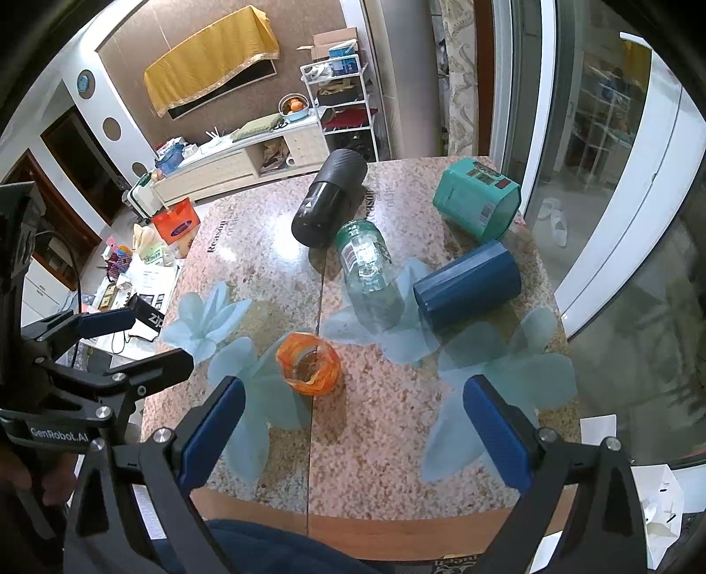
- Work out how far the white rack near <339, 101> is from the camera's viewpoint.
- About 122.7 cm.
- Which is more close to camera, the spot at pixel <497, 115> or the orange box near <176, 220>?
- The orange box near <176, 220> is closer.
- So how far is the spot at pixel <497, 115> from the orange box near <176, 220>?
- Best guess: 163.5 cm.
- am i right that the low white cabinet near <229, 172> is further from camera than the spot at pixel <555, 315>
- Yes.
- What's the straight distance from the spot at pixel <129, 242> over to the white rack near <339, 101>?
- It's about 262.2 cm.
- What is the depth value of the spot at pixel <129, 242>?
- It's 215.0 cm away.
- Please give distance of the low white cabinet near <229, 172> from the spot at pixel <440, 456>.
- 221.2 cm
- Going by depth from the camera, is the spot at pixel <387, 118> the nearer one relative to the spot at pixel <475, 208>?
- No.
